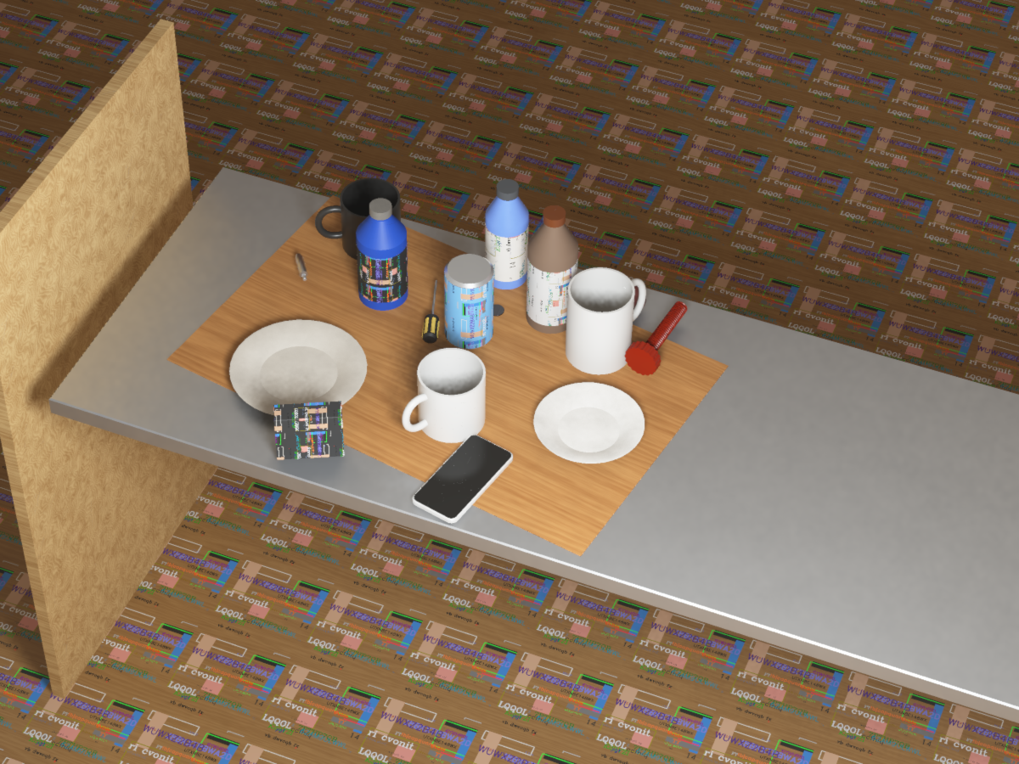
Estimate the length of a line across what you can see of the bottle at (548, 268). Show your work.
Real size ≈ 6.6 cm
Edge pixels: (528, 268), (577, 270)
Apparent size = √((577 − 528)² + (270 − 268)²) = 49 px
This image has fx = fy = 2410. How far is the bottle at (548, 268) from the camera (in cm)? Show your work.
Distance = focal length × real size ÷ apparent size = 2410 × 6.6 ÷ 49 = 324.6 cm
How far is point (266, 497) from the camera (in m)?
3.974
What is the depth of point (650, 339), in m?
3.231
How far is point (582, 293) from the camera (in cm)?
322.9
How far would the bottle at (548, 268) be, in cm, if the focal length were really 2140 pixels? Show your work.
Distance = focal length × real size ÷ apparent size = 2140 × 6.6 ÷ 49 = 288.2 cm
